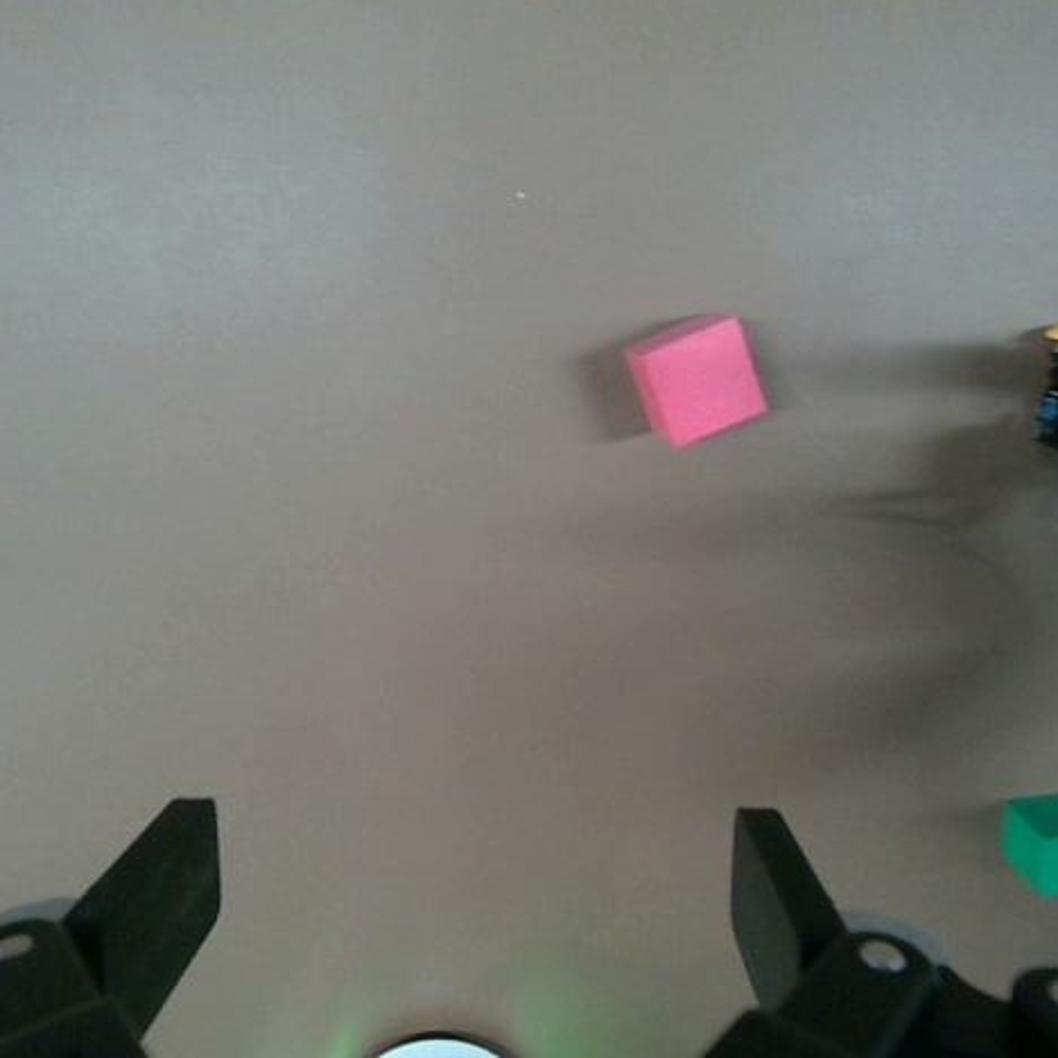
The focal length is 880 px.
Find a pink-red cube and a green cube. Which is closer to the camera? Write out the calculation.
Pink-red cube: at (692, 369), depth ~ 51.1 cm
Green cube: at (1054, 842), depth ~ 63.0 cm
Compare the depths: 51.1 < 63.0
Closer: pink-red cube
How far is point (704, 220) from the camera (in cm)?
54.5
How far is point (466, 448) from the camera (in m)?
0.57
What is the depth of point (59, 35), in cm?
49.5
